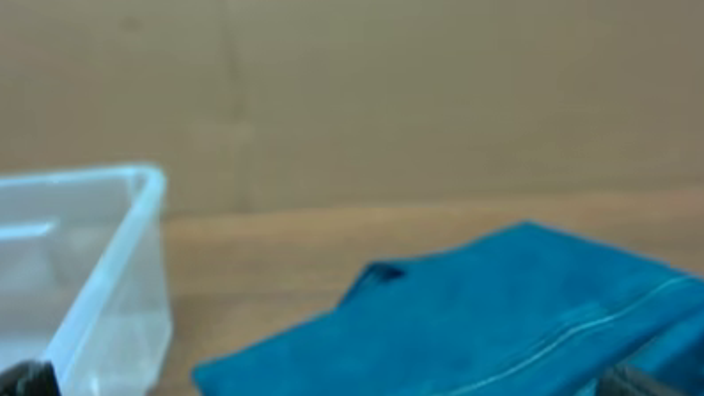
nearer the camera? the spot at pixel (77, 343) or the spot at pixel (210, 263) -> spot at pixel (77, 343)
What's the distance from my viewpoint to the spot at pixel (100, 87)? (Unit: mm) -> 599
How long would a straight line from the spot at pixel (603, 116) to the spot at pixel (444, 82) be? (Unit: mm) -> 178
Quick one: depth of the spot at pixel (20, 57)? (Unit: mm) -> 582
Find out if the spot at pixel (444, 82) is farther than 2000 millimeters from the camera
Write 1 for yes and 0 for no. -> 0
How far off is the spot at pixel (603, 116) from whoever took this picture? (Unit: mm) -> 627
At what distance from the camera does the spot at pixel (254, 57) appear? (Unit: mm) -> 591
